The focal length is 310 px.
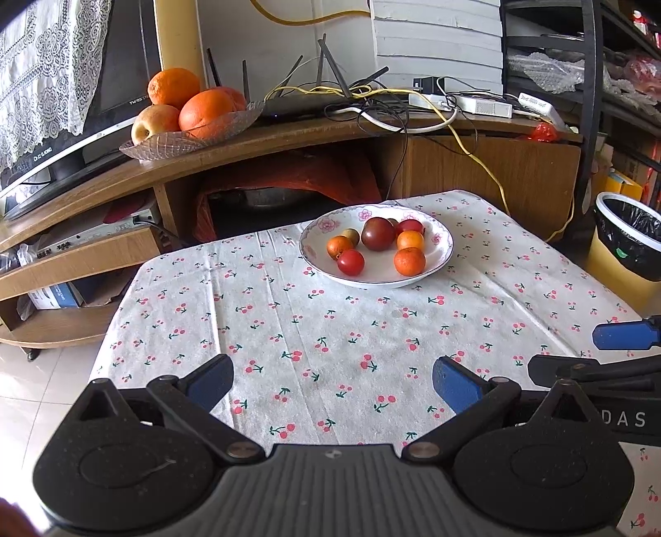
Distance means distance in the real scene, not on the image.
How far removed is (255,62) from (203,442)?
2.670 feet

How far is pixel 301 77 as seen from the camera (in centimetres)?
62.6

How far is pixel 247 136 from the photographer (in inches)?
15.86

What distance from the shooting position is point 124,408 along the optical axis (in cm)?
6.5

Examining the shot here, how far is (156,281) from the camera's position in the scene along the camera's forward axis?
1.185 ft

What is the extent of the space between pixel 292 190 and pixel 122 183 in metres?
0.29

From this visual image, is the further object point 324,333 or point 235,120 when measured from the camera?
point 235,120

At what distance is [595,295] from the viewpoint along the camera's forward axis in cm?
26.5

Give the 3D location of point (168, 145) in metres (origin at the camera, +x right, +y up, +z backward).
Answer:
(-0.214, 0.184, -0.334)

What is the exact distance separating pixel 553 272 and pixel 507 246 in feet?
0.25

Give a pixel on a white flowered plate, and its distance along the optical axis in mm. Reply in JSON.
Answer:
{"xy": [442, 251], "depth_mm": 333}

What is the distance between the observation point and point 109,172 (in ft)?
1.48

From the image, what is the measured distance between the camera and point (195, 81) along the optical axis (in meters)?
0.38

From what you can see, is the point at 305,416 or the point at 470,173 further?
the point at 470,173

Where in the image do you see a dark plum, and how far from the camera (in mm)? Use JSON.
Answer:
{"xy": [377, 234], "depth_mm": 357}

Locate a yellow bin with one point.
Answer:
(619,264)

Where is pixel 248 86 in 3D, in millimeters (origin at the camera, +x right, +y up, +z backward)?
(-206, 496, -632)

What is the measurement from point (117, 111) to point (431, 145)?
62.6 cm

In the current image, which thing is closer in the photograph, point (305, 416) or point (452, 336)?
point (305, 416)

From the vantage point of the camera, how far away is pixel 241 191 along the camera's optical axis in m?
0.50
